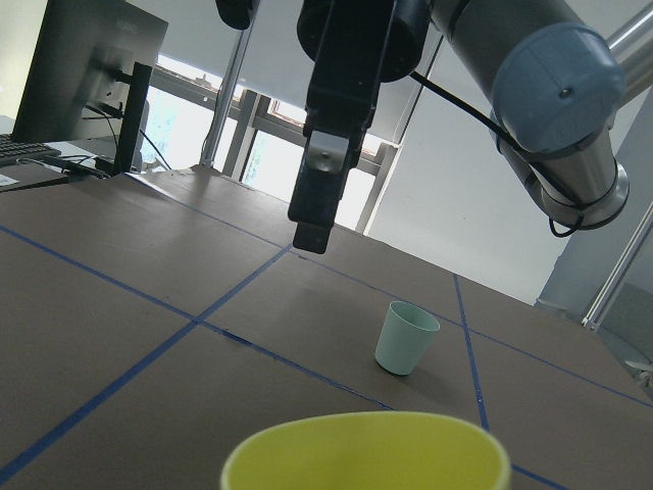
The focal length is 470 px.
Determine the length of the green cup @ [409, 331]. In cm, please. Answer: About 10.3 centimeters.
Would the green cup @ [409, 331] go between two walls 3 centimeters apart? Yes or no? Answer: No.
